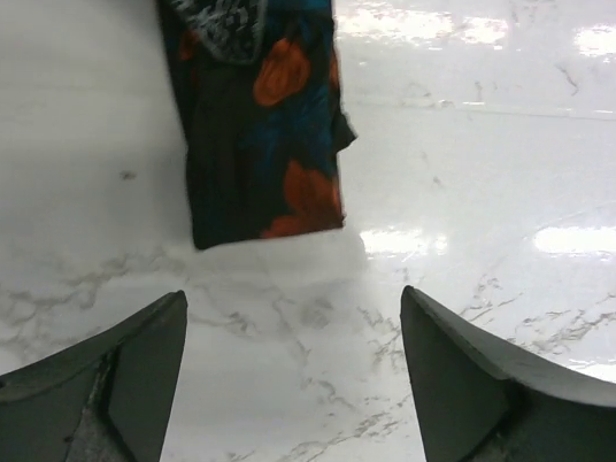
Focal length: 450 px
**Question:** Camera-to-spot at pixel (86,193) range?
(A) 0.28 metres (B) 0.15 metres
**Answer:** (B) 0.15 metres

**Question:** Measure the spot at pixel (295,383) to the spot at pixel (441,460), straight line.
(A) 0.34 metres (B) 0.17 metres (C) 0.08 metres
**Answer:** (C) 0.08 metres

**Question:** Which is nearer to us in this shot, the spot at pixel (295,383) or the spot at pixel (148,428)?
(A) the spot at pixel (295,383) (B) the spot at pixel (148,428)
**Answer:** (B) the spot at pixel (148,428)

**Question:** Could you check which is nearer to the camera, the spot at pixel (247,218) or the spot at pixel (441,460)?
(A) the spot at pixel (441,460) (B) the spot at pixel (247,218)
**Answer:** (A) the spot at pixel (441,460)

